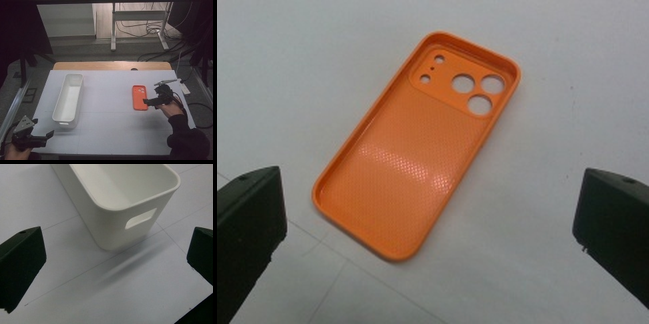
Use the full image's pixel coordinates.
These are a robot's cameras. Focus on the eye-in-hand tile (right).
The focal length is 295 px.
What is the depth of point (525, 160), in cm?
18.8
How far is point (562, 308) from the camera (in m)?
0.156
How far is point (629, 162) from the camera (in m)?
0.182
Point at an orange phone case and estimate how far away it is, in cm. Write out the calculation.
Location: (420, 139)
Edges: (353, 236), (485, 49)
Span in pixels = sqrt((485 - 353)^2 + (236 - 49)^2) = 229 px
Real span: about 15.7 cm
Depth = focal length * real span / span in pixels = 295 * 15.7 / 229 = 20.2 cm
